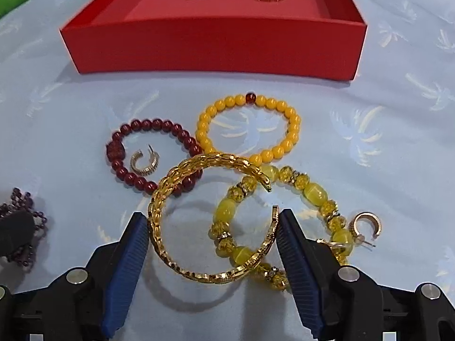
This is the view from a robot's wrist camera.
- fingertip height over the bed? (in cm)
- 1.8 cm
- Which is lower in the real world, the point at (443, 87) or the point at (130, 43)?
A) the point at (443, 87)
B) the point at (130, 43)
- A)
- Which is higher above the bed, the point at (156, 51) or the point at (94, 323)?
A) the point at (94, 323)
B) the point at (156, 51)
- A)
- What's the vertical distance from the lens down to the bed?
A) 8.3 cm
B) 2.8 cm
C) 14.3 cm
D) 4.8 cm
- C)
